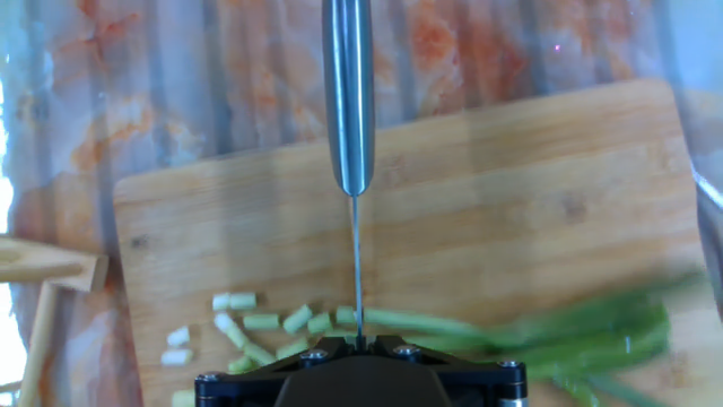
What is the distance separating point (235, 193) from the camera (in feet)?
1.015

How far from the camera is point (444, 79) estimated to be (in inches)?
12.70

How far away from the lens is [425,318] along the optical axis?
294mm

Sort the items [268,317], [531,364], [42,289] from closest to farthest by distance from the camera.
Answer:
[531,364]
[268,317]
[42,289]

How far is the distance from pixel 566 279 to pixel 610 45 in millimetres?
148

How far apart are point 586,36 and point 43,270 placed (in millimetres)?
354

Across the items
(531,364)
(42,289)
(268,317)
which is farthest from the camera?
(42,289)

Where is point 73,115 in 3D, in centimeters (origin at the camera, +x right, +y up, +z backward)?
(-19.3, 6.3, -33.8)

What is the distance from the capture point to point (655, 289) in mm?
288

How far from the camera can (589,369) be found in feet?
0.915

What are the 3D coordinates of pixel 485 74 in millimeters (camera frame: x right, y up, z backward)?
(75, 86, -321)

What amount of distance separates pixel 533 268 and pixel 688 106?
0.140 metres

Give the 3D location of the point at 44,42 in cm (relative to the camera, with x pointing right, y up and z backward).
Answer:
(-21.6, 11.3, -34.3)

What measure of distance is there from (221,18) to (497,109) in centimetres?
18.7

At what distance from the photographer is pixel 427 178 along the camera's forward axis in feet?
0.992

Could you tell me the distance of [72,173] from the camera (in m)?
0.335

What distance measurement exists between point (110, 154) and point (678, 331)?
0.361 metres

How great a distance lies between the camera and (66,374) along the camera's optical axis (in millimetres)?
326

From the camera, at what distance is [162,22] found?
0.338 m

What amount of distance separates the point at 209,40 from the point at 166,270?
5.95 inches

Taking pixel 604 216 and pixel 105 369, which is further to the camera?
pixel 105 369

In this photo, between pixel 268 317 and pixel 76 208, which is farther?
pixel 76 208
